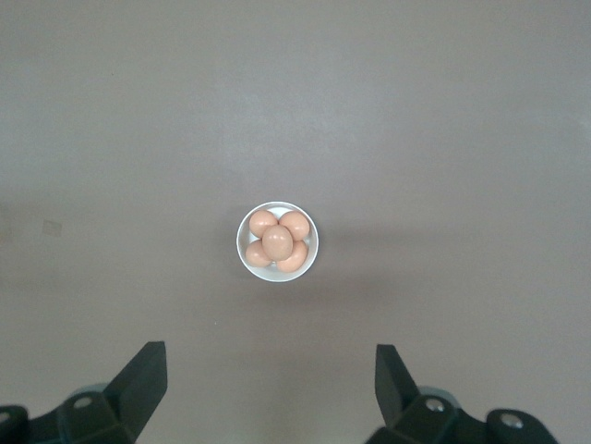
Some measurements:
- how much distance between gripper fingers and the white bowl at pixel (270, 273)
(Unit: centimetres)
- About 37.0 cm.
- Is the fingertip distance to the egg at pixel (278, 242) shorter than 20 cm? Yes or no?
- No.
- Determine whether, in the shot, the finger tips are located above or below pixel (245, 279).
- Below.
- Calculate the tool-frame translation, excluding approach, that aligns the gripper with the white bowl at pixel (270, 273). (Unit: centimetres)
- Left: 2.7 cm / down: 5.7 cm.
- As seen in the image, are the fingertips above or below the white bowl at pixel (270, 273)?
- Below.
